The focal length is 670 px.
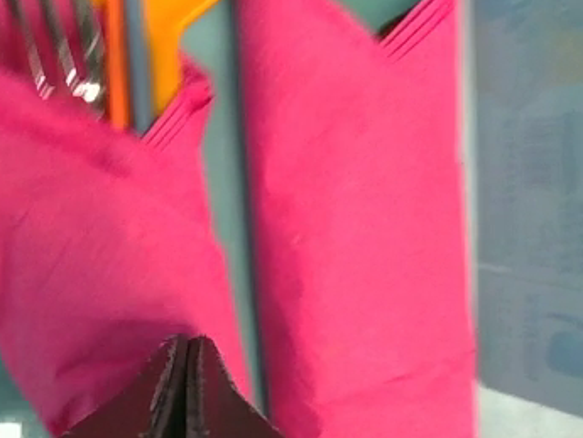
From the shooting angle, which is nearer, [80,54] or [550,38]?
[80,54]

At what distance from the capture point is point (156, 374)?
112 millimetres

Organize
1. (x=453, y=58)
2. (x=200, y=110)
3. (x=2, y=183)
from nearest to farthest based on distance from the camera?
(x=2, y=183), (x=200, y=110), (x=453, y=58)

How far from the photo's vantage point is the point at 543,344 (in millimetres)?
180

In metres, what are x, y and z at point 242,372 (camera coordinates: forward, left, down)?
(0.169, 0.013, 0.040)

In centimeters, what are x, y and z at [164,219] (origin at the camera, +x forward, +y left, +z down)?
(14.8, 2.8, 0.0)

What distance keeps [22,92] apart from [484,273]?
0.421 ft

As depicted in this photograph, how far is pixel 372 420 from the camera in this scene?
18.1cm

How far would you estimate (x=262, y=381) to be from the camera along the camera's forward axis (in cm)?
19.0

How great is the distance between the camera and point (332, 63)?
0.543 ft

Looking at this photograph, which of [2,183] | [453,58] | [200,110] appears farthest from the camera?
[453,58]

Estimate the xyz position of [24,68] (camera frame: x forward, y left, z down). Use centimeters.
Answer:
(14.0, 5.7, -3.2)

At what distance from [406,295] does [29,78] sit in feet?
0.353

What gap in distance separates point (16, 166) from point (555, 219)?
0.129m

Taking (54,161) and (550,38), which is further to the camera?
(550,38)

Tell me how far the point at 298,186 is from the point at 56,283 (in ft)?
0.210

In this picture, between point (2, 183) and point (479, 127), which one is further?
point (479, 127)

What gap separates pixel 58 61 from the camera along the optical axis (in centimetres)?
14.3

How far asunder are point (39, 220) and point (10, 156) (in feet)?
0.047

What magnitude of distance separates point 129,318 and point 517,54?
0.114m

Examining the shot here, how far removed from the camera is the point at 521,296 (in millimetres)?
183

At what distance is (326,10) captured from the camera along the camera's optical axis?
164 mm

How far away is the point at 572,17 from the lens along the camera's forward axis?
16.3 cm
